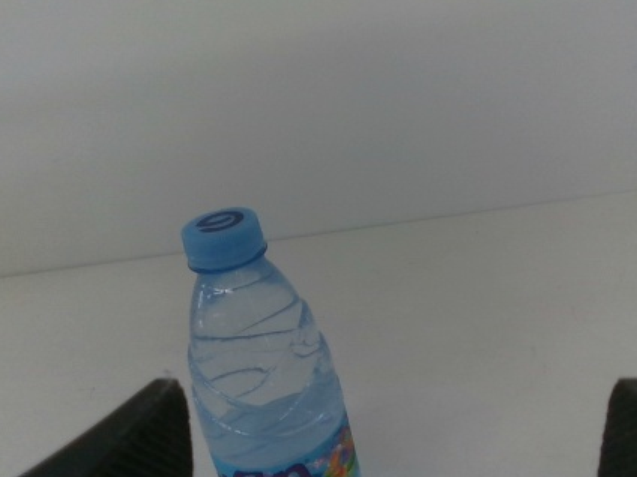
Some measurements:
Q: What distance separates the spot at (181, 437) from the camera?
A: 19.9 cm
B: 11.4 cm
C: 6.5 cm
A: B
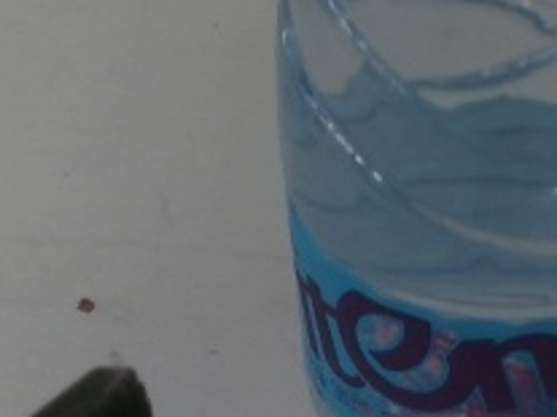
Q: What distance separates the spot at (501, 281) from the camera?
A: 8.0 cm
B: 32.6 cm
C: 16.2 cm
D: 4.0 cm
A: C
